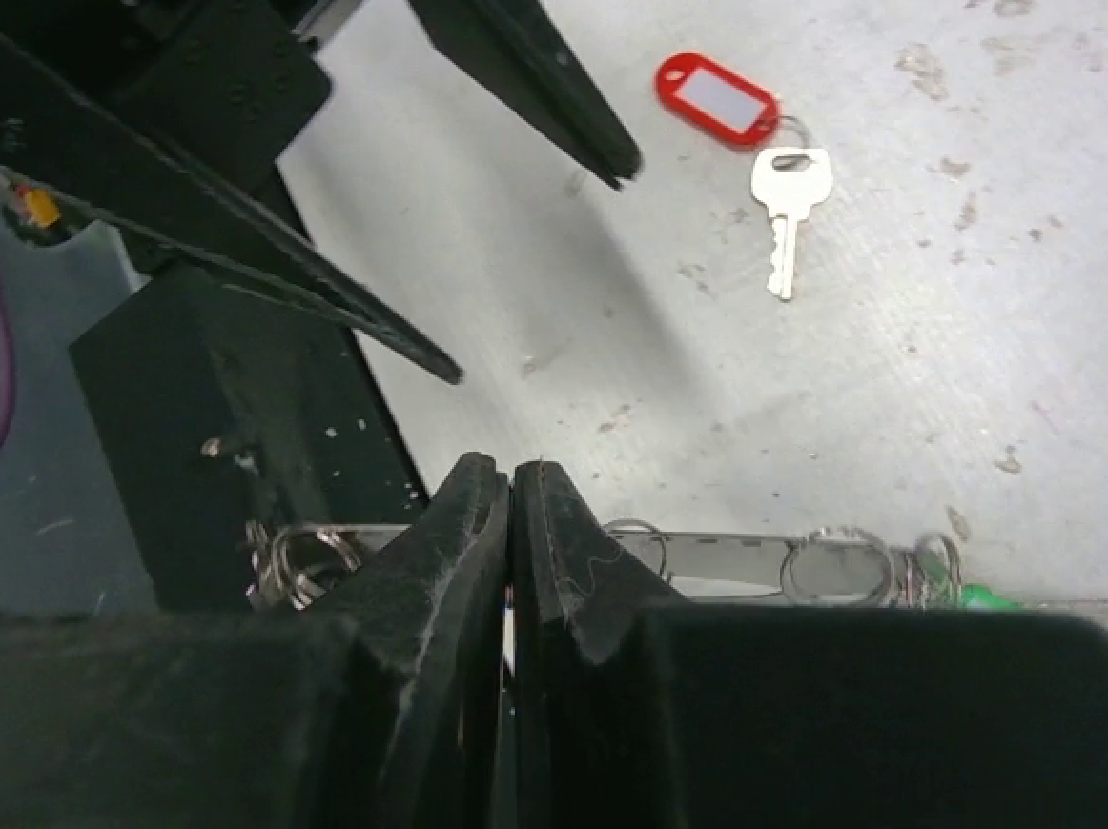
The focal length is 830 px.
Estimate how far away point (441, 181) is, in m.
0.334
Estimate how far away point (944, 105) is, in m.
0.269
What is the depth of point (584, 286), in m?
0.306
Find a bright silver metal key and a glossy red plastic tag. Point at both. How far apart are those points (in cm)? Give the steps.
Bright silver metal key: at (782, 201), depth ≈ 28.4 cm
Glossy red plastic tag: at (718, 100), depth ≈ 29.4 cm
Gap in the image plane ≈ 4.3 cm
Depth gap = 29.4 - 28.4 = 1.0 cm
Straight-line distance = sqrt(gap in the image plane^2 + depth gap^2) = sqrt(4.3^2 + 1.0^2) = 4.4 cm
